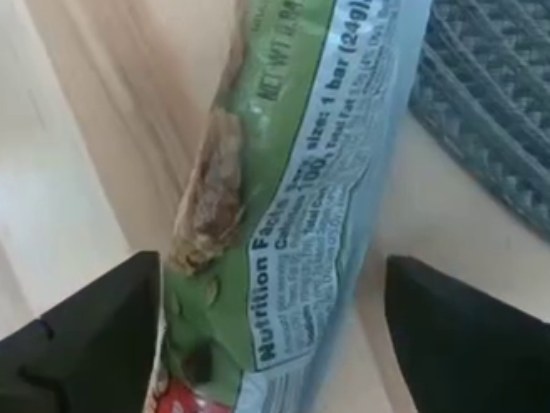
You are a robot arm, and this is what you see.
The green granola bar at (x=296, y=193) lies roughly 2.8 centimeters from the fingertips.
